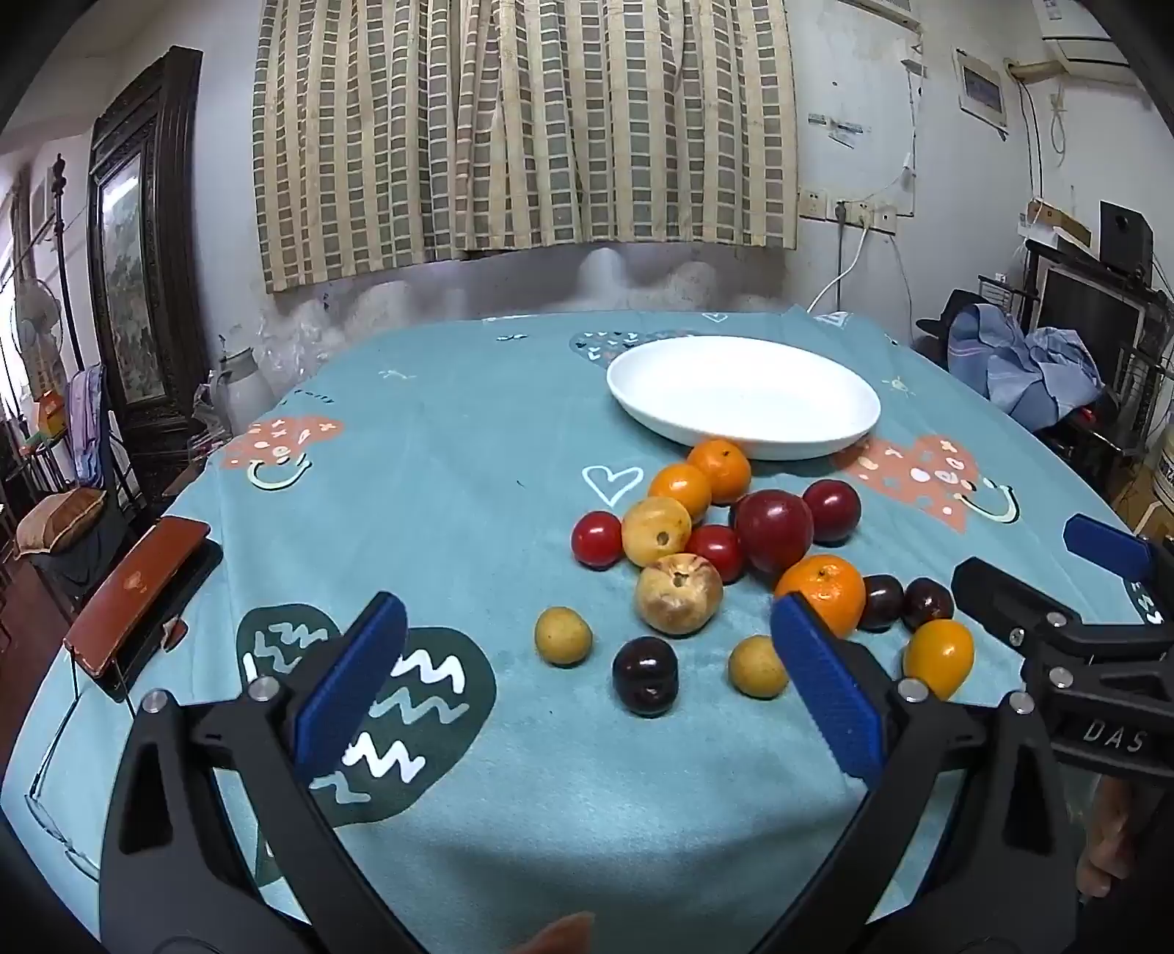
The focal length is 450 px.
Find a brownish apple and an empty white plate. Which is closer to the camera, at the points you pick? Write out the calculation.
Brownish apple: at (679, 593), depth ≈ 19.8 cm
Empty white plate: at (742, 397), depth ≈ 42.5 cm
Depths: 19.8 < 42.5
Closer: brownish apple
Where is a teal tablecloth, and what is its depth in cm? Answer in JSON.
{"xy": [456, 470], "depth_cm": 33.5}
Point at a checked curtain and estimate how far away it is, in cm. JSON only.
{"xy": [514, 125], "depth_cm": 76.6}
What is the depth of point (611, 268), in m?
1.106
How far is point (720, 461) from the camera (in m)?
0.279
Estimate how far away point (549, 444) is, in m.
0.365
